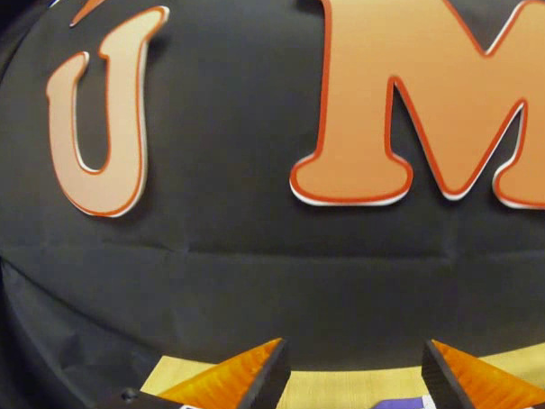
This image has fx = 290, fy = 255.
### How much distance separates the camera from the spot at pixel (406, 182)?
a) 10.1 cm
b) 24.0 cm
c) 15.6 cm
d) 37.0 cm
b) 24.0 cm

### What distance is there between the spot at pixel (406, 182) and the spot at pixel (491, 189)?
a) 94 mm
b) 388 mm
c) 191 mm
a) 94 mm

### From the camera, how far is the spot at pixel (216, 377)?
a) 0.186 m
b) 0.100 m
b) 0.100 m

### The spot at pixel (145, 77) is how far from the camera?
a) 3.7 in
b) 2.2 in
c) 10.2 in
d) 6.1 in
c) 10.2 in

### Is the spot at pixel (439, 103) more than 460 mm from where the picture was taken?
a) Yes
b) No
b) No

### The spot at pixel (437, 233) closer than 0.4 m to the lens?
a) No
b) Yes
b) Yes

